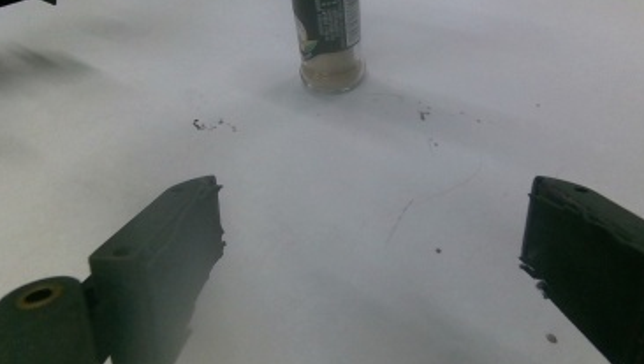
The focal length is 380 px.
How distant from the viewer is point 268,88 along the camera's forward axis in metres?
0.248

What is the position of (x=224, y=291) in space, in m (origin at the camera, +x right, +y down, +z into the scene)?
(-0.038, 0.043, 0.153)

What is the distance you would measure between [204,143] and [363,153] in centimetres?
9.0

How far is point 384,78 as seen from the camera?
241 millimetres

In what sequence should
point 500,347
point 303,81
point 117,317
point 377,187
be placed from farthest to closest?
point 303,81
point 377,187
point 500,347
point 117,317

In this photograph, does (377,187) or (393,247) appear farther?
(377,187)

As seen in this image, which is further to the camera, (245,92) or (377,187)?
(245,92)

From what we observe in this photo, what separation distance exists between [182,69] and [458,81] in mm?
193

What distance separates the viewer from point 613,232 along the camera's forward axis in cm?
6.8

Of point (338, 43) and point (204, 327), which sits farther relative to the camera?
point (338, 43)

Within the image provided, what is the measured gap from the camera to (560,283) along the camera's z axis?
81 millimetres

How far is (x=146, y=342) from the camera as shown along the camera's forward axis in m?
0.066

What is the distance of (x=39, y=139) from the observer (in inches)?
9.34

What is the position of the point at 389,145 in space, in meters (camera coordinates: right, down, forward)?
(0.036, -0.019, 0.198)

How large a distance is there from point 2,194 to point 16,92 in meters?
0.116

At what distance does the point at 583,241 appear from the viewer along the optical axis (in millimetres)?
74

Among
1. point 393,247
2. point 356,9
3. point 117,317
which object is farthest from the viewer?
point 356,9

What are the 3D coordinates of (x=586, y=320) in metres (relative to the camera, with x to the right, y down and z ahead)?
(0.053, 0.028, 0.075)

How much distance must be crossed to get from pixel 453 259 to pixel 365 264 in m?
0.035

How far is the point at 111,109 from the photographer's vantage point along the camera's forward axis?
0.827 feet

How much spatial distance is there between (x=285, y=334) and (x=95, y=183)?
13.5 centimetres

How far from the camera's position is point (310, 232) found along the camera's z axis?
0.547ft

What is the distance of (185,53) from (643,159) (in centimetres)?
29.7
